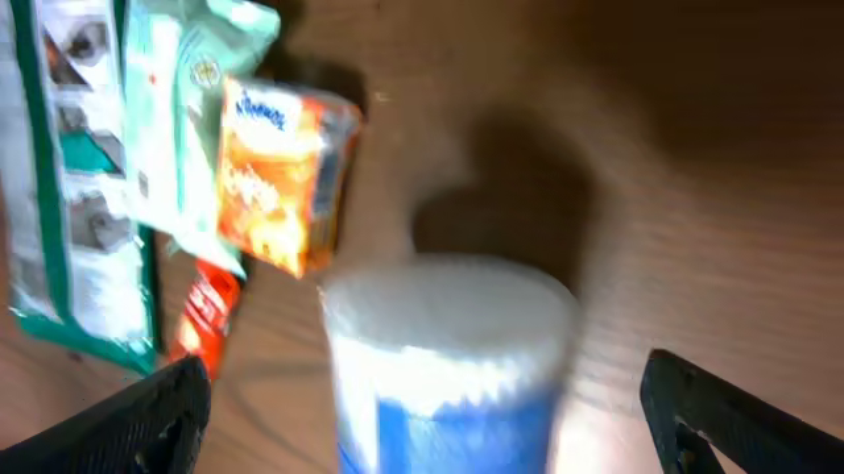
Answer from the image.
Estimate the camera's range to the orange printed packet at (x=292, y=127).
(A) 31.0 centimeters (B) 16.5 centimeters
B
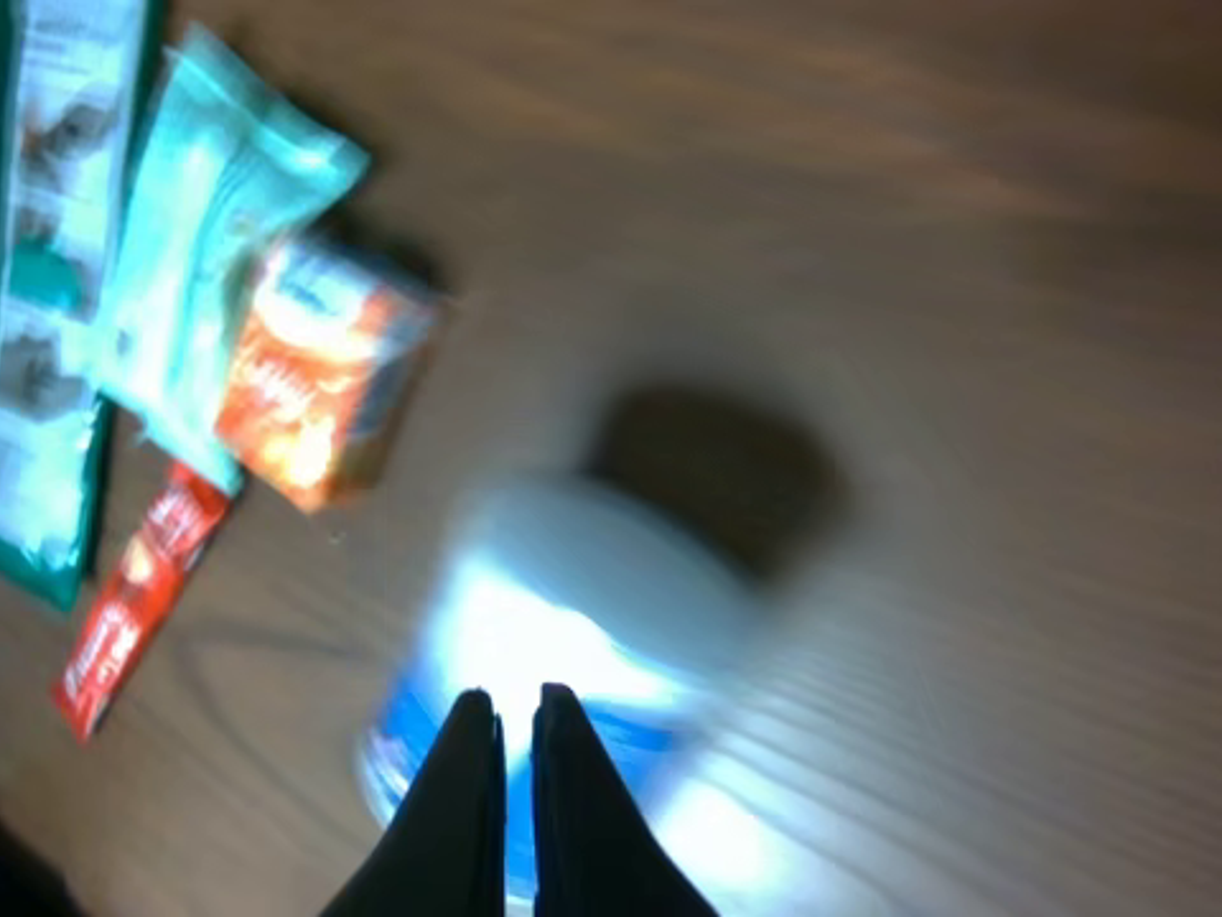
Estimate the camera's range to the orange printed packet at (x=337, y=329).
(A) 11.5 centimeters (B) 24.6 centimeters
B
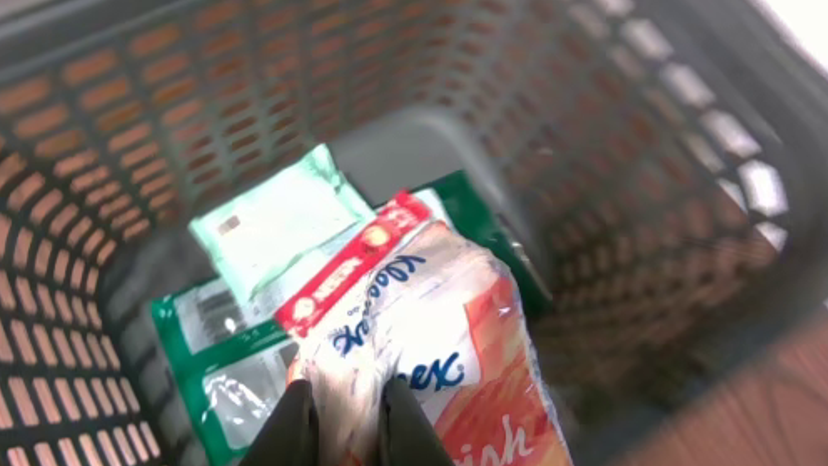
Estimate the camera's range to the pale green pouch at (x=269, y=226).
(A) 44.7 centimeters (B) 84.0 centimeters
A
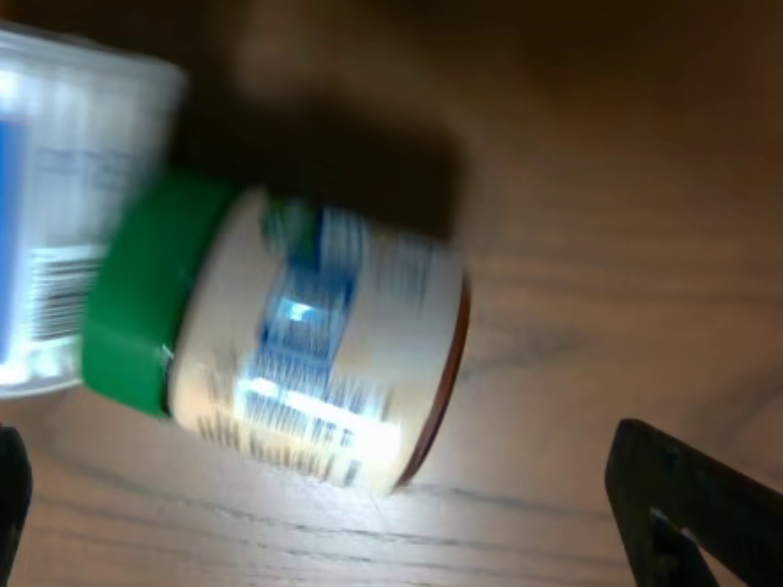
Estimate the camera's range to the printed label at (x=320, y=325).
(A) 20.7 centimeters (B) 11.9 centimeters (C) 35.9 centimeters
B
